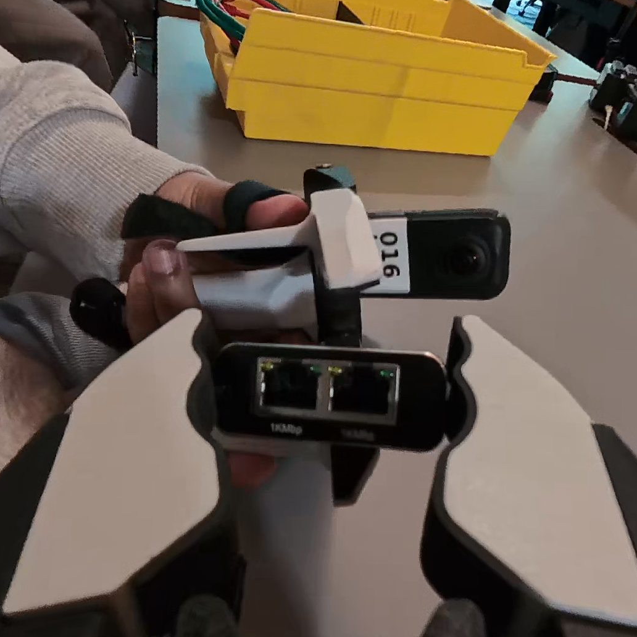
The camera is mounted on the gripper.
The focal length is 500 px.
Query: Am I right that point (212, 113) is closer to the camera than point (181, 547), or not? (yes/no)
Result: no
Query: depth of point (627, 299)
Give it in cm. Leave out the unit.
Result: 37.8
Query: Point (141, 432) and point (247, 487): which one is nearer to the camera?
Result: point (141, 432)
